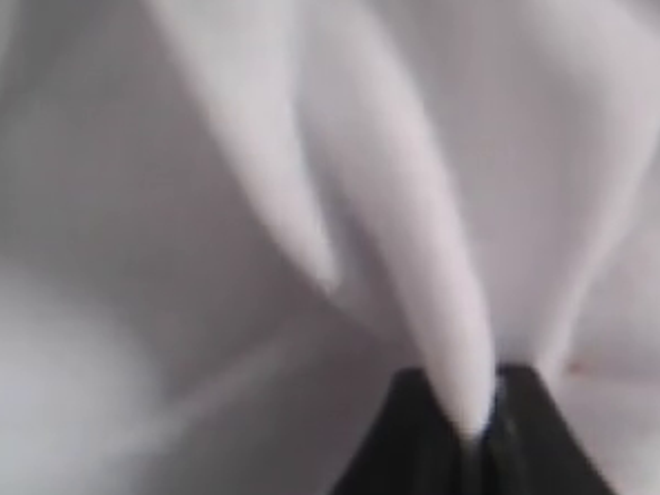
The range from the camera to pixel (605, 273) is 137mm.
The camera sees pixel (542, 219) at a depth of 132mm.
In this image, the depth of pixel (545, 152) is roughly 129mm.
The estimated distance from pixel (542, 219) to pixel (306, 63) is 35mm.
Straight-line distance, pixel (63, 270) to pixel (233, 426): 27mm.
